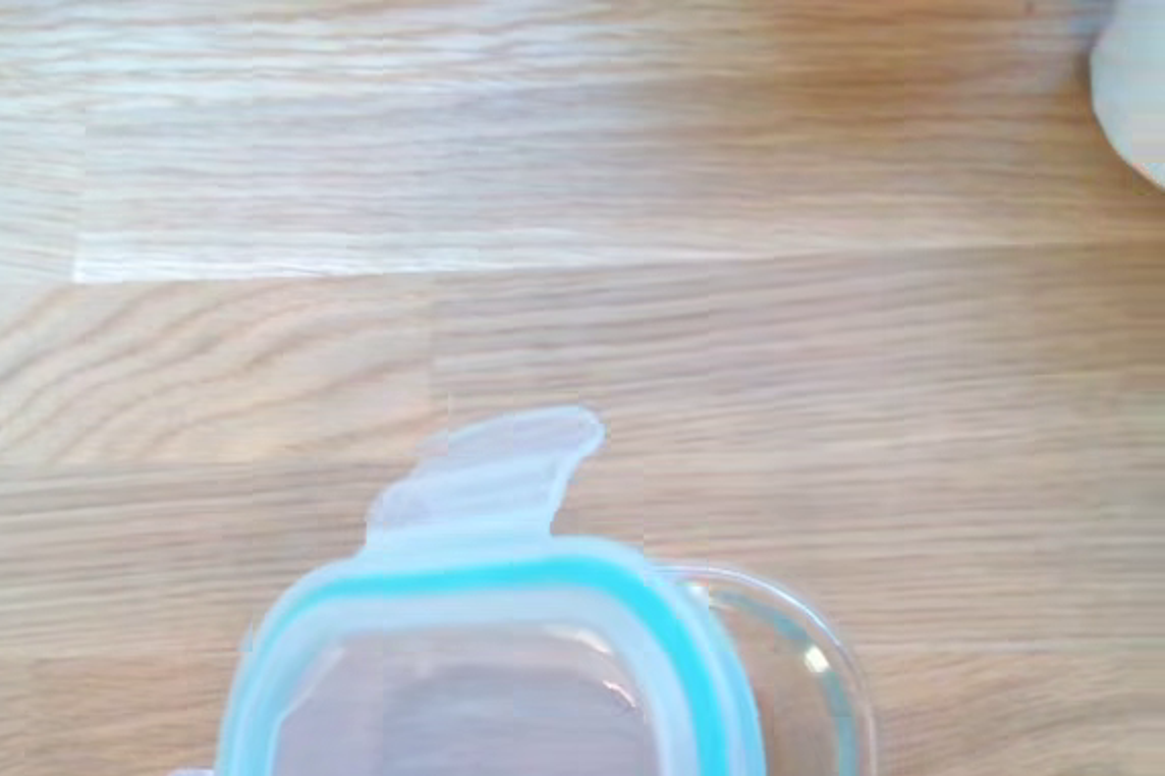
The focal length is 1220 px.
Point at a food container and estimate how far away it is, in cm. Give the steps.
Position in the image: (520, 748)
Edge pixels: (233, 692), (862, 692)
Apparent size = 862 - 233 = 629 px
Actual size: about 15.3 cm
Depth = focal length * actual size / apparent size = 1220 * 15.3 / 629 = 29.7 cm
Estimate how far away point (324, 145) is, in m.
0.33
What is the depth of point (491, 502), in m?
0.31
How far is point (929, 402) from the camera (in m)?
0.30
